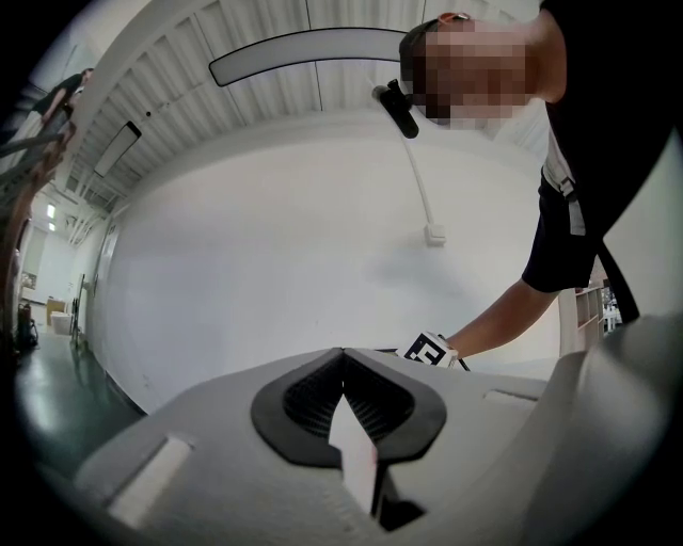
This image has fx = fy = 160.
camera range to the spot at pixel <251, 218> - 31.6 inches
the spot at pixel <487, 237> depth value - 28.6 inches
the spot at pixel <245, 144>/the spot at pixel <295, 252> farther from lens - the spot at pixel <245, 144>
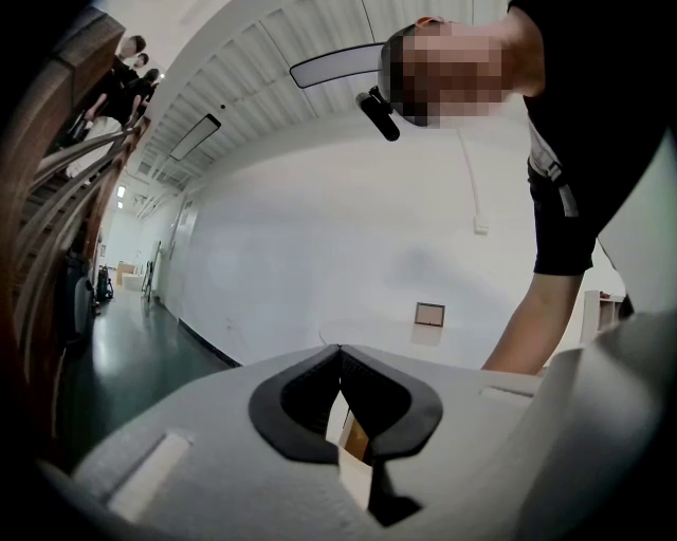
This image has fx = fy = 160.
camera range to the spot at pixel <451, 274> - 31.9 inches
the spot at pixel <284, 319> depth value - 42.9 inches
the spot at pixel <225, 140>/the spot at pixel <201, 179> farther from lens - the spot at pixel <201, 179>
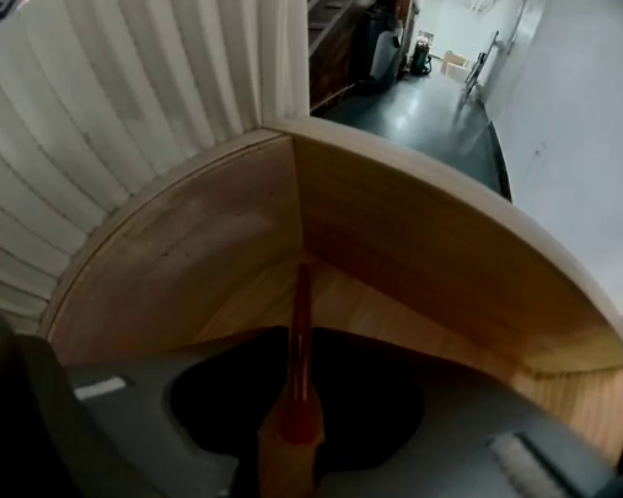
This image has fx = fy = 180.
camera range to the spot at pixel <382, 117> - 49.6 inches
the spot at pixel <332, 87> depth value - 42.9 inches
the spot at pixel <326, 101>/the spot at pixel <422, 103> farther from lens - the spot at pixel <422, 103>
